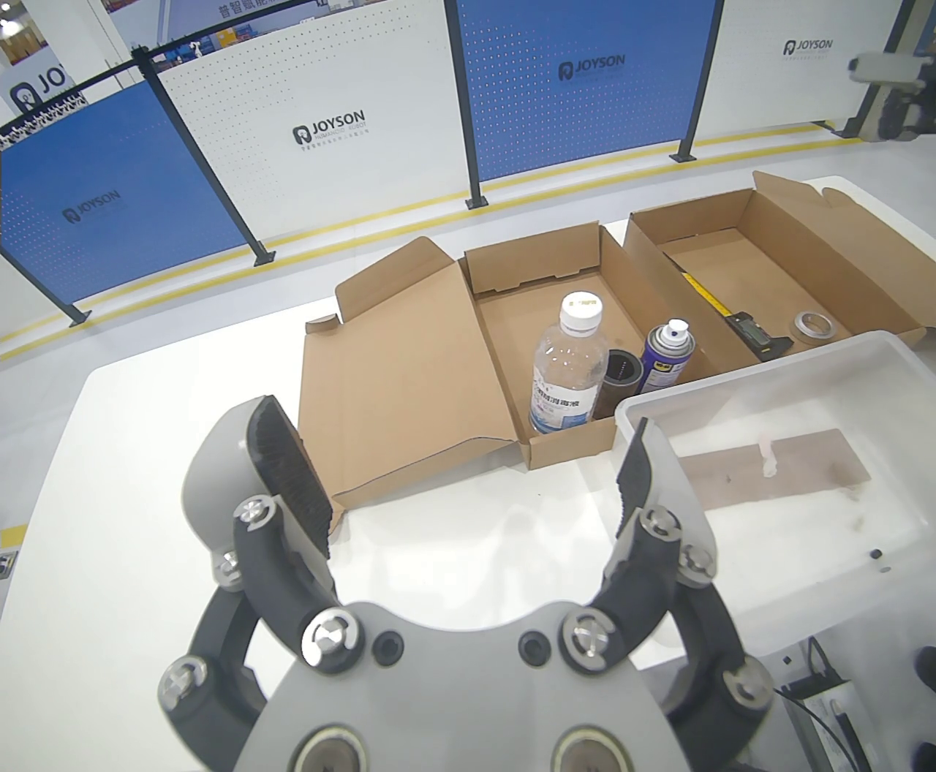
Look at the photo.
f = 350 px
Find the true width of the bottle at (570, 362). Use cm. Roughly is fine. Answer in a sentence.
The bottle at (570, 362) measures 6 centimetres across.
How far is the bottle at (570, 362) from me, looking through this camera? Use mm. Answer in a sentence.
The bottle at (570, 362) is at a depth of 285 millimetres.
